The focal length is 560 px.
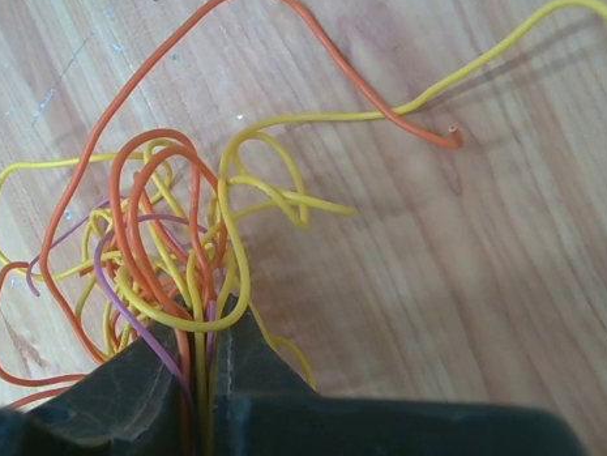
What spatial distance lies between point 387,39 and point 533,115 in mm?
37

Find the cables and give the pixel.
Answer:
[178, 228]

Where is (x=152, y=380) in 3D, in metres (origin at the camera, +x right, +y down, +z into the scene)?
(-0.024, 0.024, 0.086)

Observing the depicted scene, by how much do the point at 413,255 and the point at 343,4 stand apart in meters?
0.06

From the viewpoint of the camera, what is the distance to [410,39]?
0.446 feet

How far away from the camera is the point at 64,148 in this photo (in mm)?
172

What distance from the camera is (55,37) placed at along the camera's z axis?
0.541 ft

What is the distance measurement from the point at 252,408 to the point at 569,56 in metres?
0.12

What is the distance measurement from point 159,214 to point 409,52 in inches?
2.97

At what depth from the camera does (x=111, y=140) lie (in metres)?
0.17

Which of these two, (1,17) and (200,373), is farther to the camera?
(1,17)

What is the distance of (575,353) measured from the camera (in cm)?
14.0

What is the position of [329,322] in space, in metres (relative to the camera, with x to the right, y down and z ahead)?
(0.007, 0.026, 0.157)

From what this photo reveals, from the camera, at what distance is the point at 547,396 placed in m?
0.14

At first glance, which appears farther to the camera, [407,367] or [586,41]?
[407,367]

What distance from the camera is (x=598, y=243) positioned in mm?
134

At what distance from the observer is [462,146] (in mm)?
138
